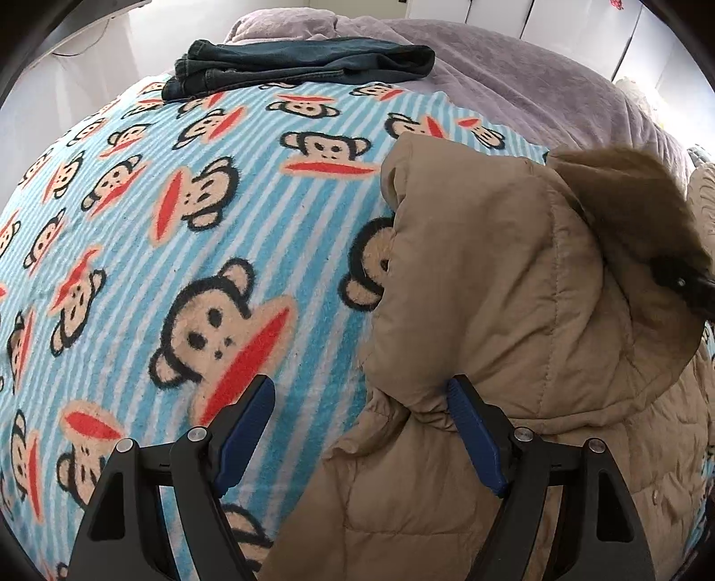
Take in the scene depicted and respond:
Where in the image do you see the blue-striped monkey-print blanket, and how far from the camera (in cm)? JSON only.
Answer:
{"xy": [179, 215], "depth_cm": 15.1}

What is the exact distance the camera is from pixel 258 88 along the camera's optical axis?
0.253 metres

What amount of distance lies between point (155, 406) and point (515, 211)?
0.206 m

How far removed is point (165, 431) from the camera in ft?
0.325

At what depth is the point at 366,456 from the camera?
9.6cm

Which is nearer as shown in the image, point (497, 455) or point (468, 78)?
point (497, 455)

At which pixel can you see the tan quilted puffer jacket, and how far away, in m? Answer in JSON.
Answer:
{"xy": [514, 322], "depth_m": 0.108}

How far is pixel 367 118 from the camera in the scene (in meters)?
0.236

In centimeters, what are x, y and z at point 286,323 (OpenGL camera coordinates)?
(-3.6, -0.9, -13.2)

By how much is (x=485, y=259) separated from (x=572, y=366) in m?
0.067

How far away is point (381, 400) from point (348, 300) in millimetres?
57

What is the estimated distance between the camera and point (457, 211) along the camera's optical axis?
0.115 m

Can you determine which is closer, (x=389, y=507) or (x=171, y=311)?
(x=389, y=507)

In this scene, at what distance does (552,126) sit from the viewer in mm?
382

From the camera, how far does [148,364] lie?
0.362ft

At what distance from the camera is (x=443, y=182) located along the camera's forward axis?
12.1 cm

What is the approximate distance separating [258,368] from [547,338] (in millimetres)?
135

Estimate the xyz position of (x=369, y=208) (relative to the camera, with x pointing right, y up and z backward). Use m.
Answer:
(0.007, 0.063, -0.172)

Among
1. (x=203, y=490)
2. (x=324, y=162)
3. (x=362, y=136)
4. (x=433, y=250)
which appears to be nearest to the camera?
(x=203, y=490)

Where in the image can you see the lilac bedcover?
[514,76]
